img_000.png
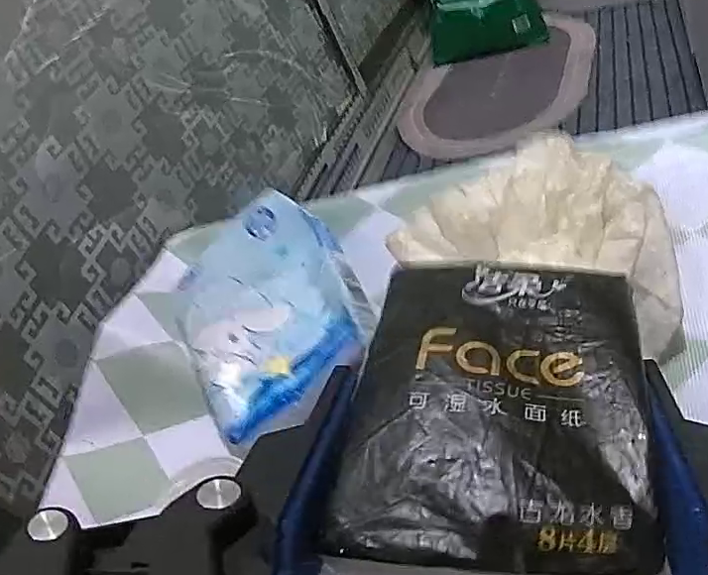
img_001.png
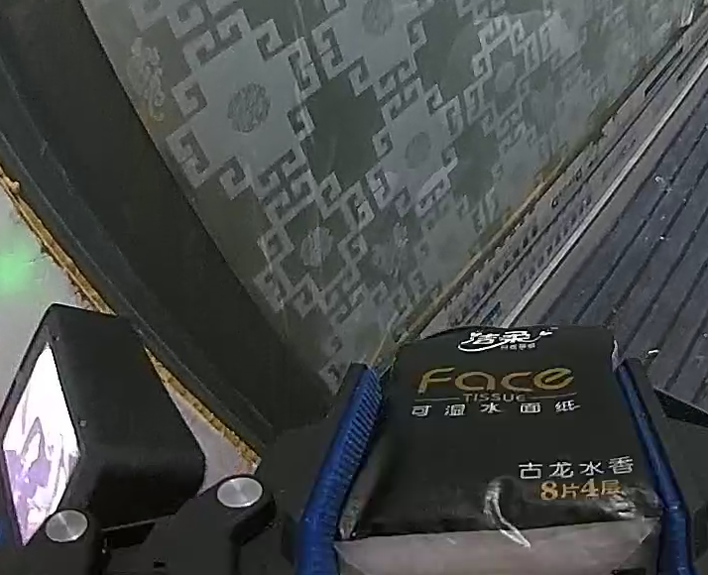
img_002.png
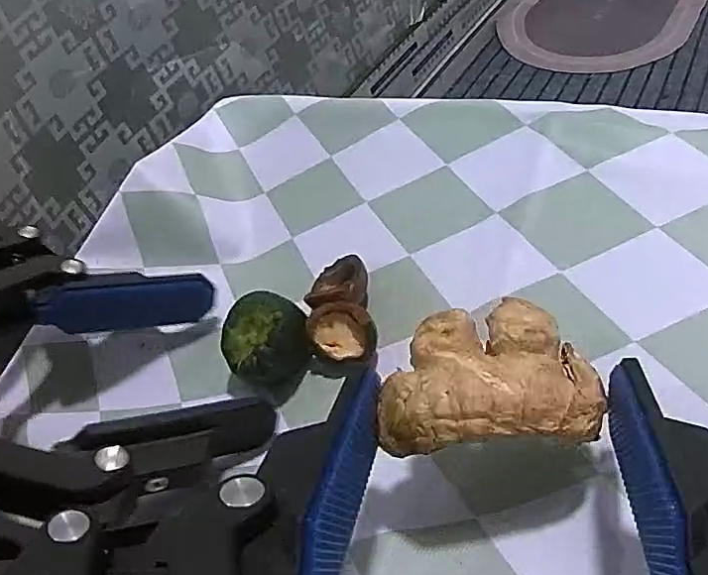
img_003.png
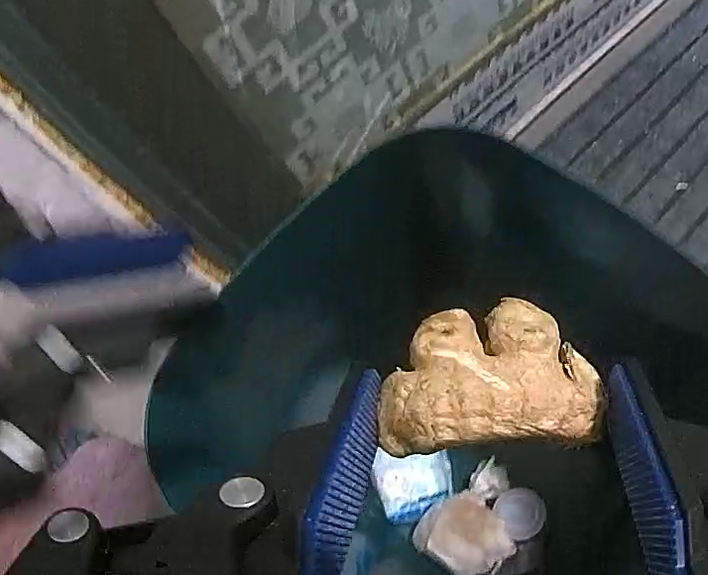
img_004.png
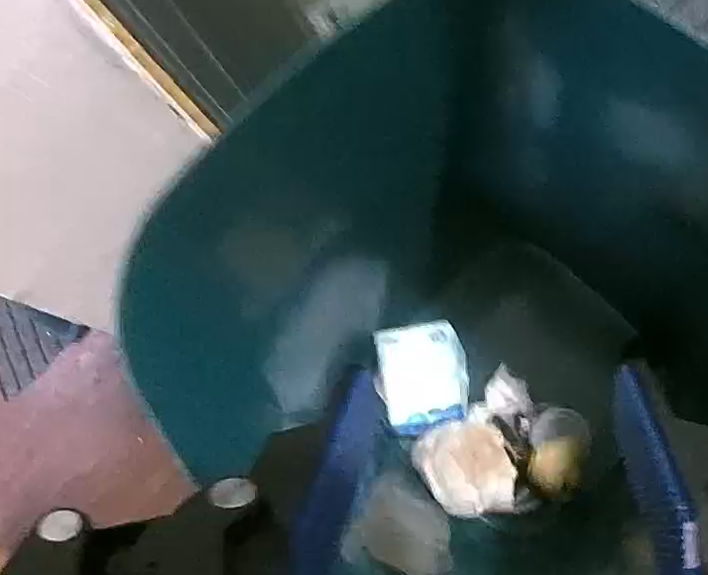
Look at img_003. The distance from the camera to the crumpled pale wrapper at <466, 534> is 0.422 m.
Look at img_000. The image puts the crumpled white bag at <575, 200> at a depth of 0.148 m.
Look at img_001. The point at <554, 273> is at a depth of 0.666 m.
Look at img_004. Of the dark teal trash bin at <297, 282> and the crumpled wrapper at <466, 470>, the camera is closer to the dark teal trash bin.
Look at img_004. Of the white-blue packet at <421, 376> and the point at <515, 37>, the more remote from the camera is the white-blue packet at <421, 376>.
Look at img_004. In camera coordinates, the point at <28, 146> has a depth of 0.230 m.
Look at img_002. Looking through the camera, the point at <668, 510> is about 0.073 m away.
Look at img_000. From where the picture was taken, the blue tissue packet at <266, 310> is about 0.190 m away.
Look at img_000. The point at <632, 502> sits 0.080 m from the camera.
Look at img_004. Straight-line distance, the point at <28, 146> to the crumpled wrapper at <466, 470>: 0.317 m.
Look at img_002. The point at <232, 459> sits 0.160 m from the camera.
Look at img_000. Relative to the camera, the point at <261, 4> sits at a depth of 0.848 m.
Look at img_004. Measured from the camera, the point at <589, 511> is 0.362 m away.
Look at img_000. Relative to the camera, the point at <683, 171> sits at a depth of 0.154 m.
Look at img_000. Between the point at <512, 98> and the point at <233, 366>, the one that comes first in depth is the point at <233, 366>.
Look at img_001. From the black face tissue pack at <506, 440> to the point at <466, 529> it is 0.020 m.
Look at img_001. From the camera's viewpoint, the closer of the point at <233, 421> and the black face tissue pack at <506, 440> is the black face tissue pack at <506, 440>.
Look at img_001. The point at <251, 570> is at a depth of 0.074 m.
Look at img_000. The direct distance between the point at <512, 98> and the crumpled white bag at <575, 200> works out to 1.033 m.
